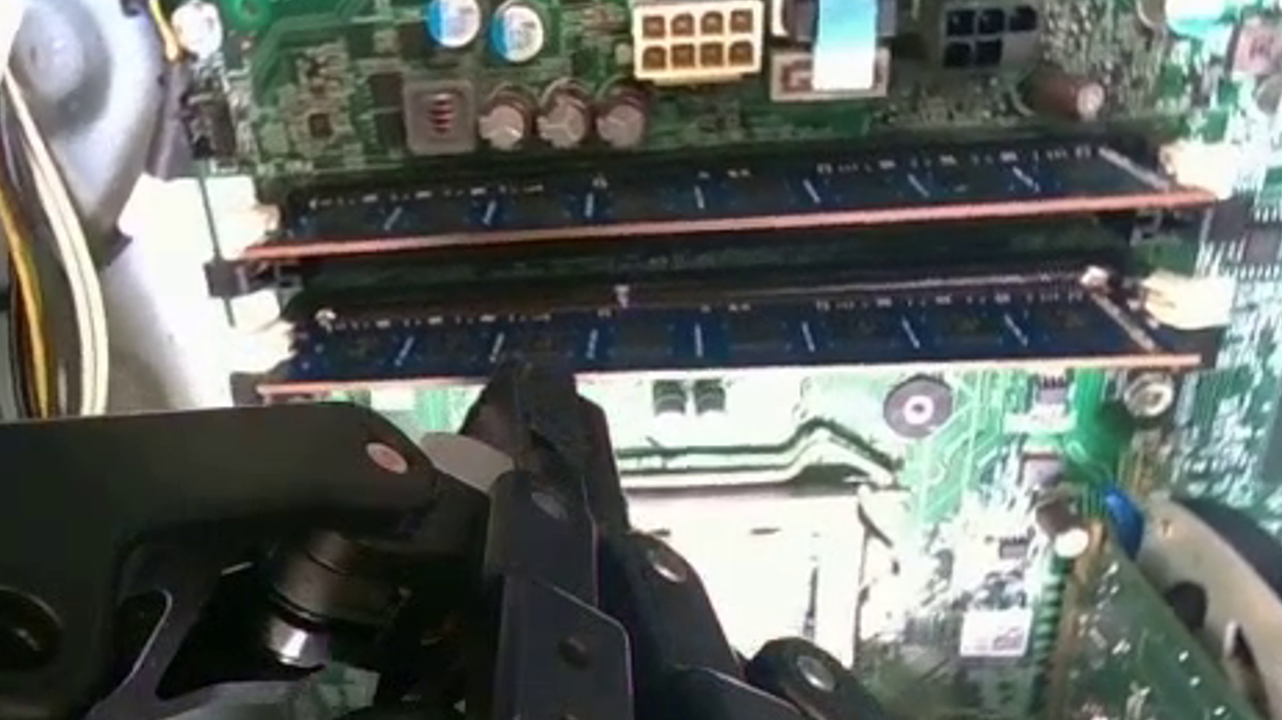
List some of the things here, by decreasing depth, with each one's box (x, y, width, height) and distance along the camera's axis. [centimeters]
- silver capacitor: [1033, 490, 61, 72], 19.6 cm
- silver capacitor: [479, 89, 55, 63], 16.7 cm
- silver capacitor: [537, 83, 56, 67], 16.6 cm
- white plastic connector: [1144, 271, 91, 59], 16.5 cm
- silver capacitor: [595, 86, 56, 64], 16.5 cm
- silver capacitor: [1022, 64, 86, 58], 16.2 cm
- blue RAM module: [260, 277, 944, 119], 16.1 cm
- blue RAM module: [244, 141, 972, 122], 16.0 cm

